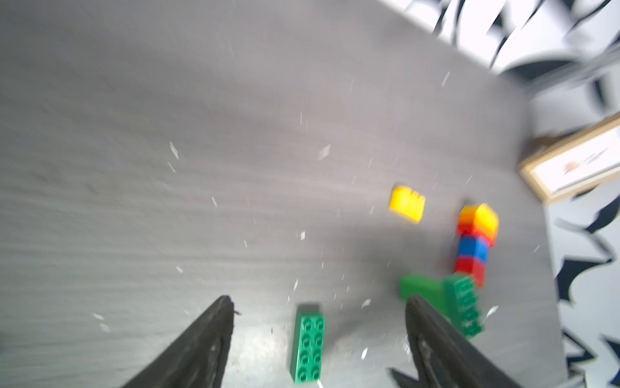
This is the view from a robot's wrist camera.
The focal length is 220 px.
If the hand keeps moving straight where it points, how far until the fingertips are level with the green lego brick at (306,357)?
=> Something like 0.075 m.
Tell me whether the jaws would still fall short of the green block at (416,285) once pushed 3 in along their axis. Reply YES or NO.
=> YES.
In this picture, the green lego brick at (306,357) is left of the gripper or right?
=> Going by the photo, left.
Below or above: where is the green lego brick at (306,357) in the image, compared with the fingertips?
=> In the image, the green lego brick at (306,357) is below the fingertips.
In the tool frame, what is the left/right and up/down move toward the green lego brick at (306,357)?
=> Move the gripper 0.010 m to the left and 0.185 m down.
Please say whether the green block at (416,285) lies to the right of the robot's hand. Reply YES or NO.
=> YES.
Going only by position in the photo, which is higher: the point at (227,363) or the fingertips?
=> In the photo, the fingertips appear higher than the point at (227,363).
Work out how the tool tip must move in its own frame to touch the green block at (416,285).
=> The hand-frame displacement from the fingertips to the green block at (416,285) is 0.142 m to the right, 0.165 m down and 0.151 m forward.
